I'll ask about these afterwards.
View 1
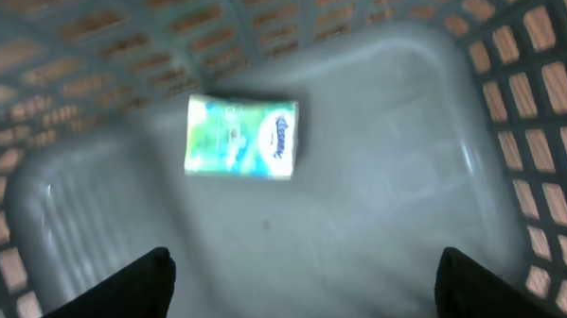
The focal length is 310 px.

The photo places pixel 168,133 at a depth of 237 mm.
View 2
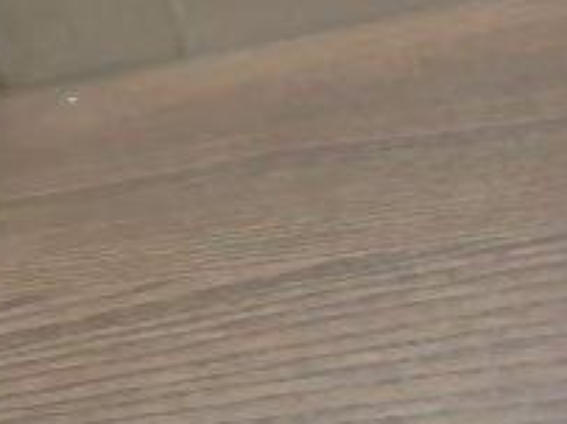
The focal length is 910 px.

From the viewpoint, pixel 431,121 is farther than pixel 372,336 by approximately 124 mm.
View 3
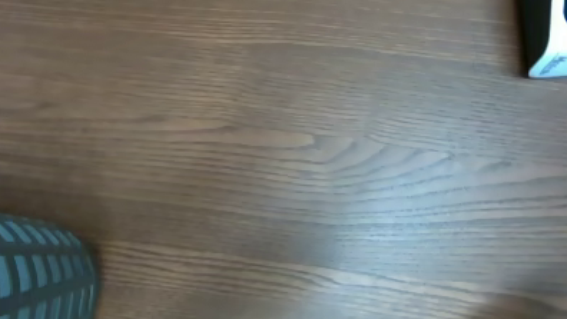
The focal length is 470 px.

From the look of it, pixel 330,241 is 433 mm from the camera.
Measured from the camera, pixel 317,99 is 453 mm away.
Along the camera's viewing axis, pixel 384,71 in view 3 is 454 mm out.
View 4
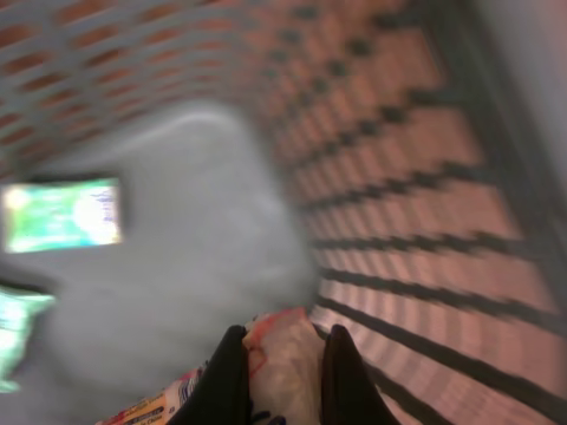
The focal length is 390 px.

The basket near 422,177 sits 180 mm from the camera.
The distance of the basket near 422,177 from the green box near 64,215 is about 254 mm.
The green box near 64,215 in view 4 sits 284 mm from the camera.
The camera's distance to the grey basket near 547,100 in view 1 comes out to 162 mm.
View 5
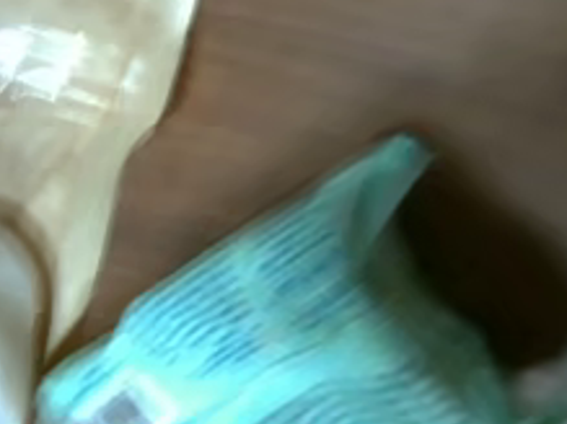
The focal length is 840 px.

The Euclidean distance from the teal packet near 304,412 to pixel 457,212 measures 53 mm.
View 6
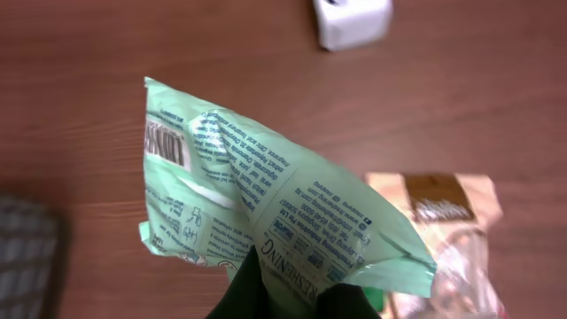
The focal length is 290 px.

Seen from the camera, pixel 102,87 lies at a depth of 446 mm.
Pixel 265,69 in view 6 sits 427 mm from the camera.
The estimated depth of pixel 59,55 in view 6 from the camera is 469 mm.
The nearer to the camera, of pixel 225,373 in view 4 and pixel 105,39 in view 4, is pixel 225,373 in view 4.
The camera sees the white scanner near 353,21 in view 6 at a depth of 369 mm.
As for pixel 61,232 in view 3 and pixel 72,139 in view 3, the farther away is pixel 72,139 in view 3.
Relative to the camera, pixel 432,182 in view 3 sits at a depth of 437 mm.
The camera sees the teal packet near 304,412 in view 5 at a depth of 176 mm.
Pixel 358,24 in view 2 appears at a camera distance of 630 mm.
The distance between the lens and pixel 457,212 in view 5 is 177 mm.
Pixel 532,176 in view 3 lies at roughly 435 mm from the camera.
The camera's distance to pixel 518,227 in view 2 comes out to 410 mm.
